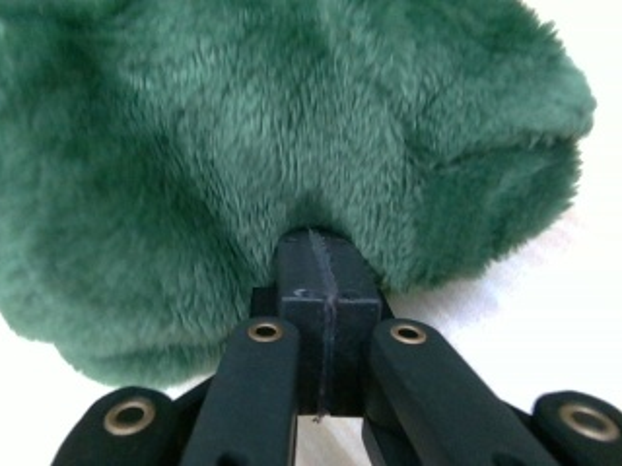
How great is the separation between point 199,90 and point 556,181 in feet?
0.256

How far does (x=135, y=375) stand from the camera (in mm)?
95

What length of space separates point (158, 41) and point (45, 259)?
5.0cm

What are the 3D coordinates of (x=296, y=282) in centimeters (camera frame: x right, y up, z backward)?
(-0.3, -0.9, -7.9)

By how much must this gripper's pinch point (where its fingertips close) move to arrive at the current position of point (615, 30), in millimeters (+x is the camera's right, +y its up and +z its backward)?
(105, 76, -41)

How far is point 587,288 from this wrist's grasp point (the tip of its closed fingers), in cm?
7.8

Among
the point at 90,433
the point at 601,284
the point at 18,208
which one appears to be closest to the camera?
the point at 90,433

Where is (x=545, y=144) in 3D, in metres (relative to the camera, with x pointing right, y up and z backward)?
(0.048, 0.018, -0.092)

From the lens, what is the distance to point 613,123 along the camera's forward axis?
0.140 meters

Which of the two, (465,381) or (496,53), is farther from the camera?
(496,53)

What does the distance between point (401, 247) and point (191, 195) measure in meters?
0.047

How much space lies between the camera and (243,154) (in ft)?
0.291

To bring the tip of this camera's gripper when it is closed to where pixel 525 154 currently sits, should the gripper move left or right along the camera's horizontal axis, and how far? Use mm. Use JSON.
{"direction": "right", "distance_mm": 47}

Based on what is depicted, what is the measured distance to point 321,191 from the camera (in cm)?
9.4

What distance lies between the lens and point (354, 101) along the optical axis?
87mm

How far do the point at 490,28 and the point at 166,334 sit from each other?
0.306 ft

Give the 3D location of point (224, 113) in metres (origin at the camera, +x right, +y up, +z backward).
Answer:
(-0.018, 0.025, -0.085)

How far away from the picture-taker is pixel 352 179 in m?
0.092

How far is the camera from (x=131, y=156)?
85mm

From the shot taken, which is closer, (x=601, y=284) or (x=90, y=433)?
(x=90, y=433)

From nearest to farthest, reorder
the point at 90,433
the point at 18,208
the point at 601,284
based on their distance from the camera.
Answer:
1. the point at 90,433
2. the point at 18,208
3. the point at 601,284

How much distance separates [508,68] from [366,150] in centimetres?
3.2

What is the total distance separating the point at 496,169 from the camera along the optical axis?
92 millimetres

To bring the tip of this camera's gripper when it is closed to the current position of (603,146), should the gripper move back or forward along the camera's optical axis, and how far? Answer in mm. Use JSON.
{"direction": "forward", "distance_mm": 24}

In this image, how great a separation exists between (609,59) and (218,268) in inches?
5.78

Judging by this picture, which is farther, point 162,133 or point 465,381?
point 162,133

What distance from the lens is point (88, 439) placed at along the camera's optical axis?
0.159 ft
